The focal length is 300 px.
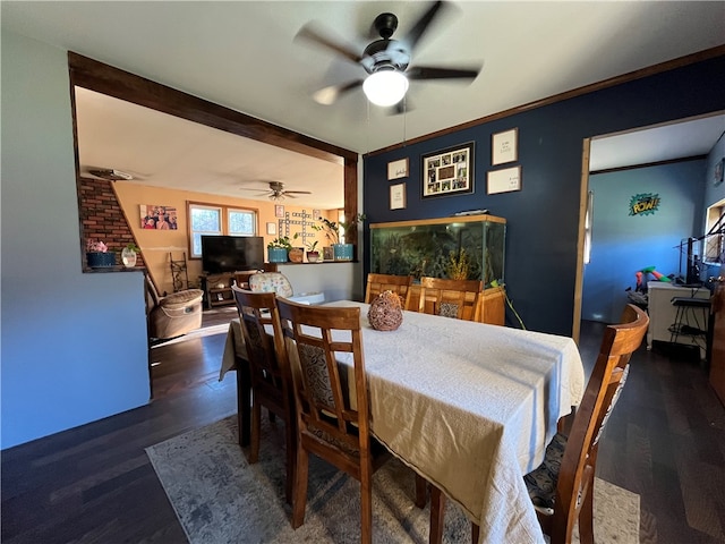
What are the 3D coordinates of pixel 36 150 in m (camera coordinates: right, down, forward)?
(-1.98, -0.74, 1.80)

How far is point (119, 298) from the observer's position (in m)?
2.12

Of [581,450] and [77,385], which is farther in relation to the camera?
[77,385]

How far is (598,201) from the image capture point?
4512 millimetres

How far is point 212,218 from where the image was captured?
21.3 feet

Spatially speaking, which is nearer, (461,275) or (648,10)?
(648,10)

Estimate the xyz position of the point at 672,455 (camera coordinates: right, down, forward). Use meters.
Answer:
(1.74, 1.03, 1.66)

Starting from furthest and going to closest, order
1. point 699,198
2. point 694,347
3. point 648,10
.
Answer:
point 699,198 → point 694,347 → point 648,10

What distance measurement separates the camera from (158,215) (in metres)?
5.72

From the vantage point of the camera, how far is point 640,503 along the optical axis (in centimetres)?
135

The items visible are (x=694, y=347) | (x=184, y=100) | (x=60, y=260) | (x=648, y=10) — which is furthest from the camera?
(x=694, y=347)

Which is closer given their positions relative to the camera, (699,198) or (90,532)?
(90,532)

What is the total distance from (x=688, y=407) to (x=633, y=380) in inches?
18.5

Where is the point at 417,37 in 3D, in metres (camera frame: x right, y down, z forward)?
(0.29, -1.23, 1.56)

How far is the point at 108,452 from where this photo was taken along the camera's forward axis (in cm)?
174

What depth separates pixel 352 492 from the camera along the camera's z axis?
1.45 meters

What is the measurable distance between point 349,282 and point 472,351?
2.72 metres

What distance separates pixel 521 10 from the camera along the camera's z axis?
1.58 m

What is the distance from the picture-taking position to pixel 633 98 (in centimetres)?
223

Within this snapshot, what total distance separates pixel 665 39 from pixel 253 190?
595cm

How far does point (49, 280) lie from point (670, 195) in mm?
6534

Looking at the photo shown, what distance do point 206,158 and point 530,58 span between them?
12.6 feet

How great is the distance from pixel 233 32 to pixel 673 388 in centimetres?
412
